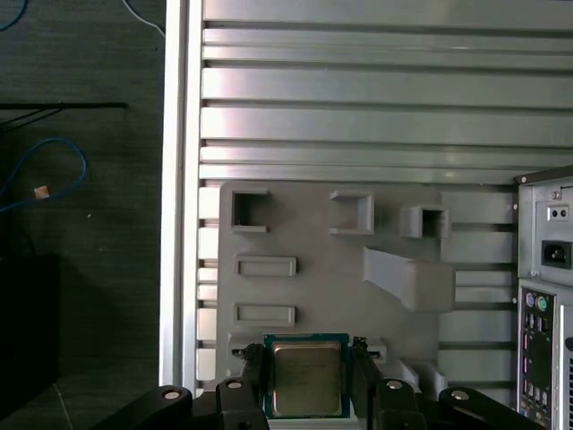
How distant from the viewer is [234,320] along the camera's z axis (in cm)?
33.4

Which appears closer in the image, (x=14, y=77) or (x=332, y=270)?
(x=332, y=270)

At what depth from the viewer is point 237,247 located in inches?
13.63

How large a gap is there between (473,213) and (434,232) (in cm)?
6.2

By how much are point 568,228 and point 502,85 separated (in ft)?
0.512

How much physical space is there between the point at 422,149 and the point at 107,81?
1215 mm

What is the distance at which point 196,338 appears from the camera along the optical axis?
353 millimetres

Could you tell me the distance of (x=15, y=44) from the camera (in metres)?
1.228

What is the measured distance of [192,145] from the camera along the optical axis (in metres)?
0.354

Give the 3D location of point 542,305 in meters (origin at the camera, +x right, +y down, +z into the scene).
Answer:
(0.231, 0.077, 0.316)

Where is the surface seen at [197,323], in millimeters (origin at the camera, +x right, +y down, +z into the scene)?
(-88, 104, 354)

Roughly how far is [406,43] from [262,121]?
16.7 centimetres

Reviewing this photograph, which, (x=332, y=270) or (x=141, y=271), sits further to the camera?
(x=141, y=271)

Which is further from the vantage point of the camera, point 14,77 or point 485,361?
point 14,77

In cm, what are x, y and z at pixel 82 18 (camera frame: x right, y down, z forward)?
(-70.8, -70.5, 122.5)

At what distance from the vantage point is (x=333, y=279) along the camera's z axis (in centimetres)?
34.7

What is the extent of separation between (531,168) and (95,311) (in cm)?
128.3

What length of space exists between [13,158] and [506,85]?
1.452 m

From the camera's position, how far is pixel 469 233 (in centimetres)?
35.7

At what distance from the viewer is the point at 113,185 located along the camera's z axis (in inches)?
47.78

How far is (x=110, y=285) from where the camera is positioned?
1203mm
